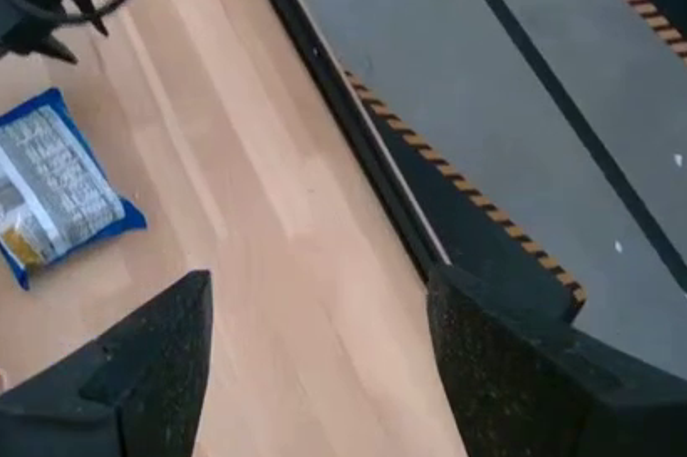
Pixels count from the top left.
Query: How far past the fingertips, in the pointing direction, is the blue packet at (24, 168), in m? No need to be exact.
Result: 0.32 m
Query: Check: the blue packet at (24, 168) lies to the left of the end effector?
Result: yes
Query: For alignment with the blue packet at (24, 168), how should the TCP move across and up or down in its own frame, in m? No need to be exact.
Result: 0.20 m to the left, 0.07 m down
